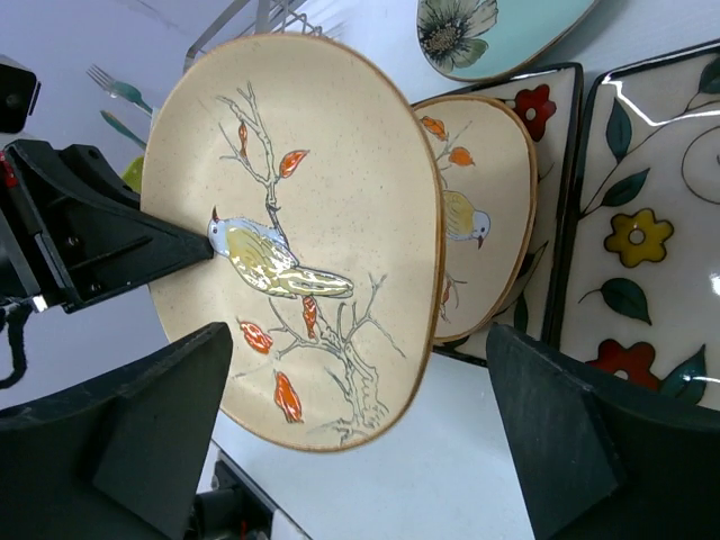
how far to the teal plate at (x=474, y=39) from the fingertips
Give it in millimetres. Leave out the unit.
320
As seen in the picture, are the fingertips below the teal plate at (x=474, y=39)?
yes
